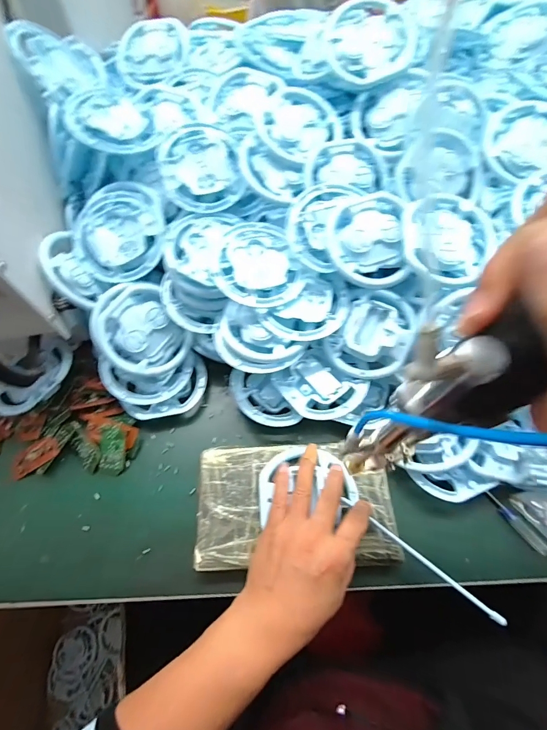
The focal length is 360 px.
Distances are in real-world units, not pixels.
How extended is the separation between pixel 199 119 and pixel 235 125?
5.0cm

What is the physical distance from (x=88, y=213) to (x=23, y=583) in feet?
1.334

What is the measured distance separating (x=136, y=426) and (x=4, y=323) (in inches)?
8.45

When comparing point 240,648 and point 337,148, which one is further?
point 337,148

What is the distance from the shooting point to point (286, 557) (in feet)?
0.983

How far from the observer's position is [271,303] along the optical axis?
38.4 cm

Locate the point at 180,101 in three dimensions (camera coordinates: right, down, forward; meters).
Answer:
(-0.116, -0.328, 0.443)

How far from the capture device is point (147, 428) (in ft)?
1.422

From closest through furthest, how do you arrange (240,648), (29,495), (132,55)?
1. (240,648)
2. (29,495)
3. (132,55)

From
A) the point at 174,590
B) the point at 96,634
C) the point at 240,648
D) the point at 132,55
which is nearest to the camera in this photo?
the point at 240,648

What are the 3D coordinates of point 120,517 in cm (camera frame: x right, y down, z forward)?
(-17.0, 16.9, 39.4)

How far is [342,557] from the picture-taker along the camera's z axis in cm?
29.9

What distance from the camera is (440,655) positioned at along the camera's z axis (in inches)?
17.94

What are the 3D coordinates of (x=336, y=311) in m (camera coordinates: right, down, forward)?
(0.069, -0.058, 0.390)

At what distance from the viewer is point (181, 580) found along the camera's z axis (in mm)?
361

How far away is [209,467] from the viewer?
392 millimetres

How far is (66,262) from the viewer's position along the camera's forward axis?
1.319 ft

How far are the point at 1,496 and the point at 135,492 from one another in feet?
0.510

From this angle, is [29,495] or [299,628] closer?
[299,628]

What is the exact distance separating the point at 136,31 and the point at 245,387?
0.517 meters

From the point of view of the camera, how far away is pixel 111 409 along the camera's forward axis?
43.8 cm

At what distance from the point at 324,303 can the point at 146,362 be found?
0.214 m
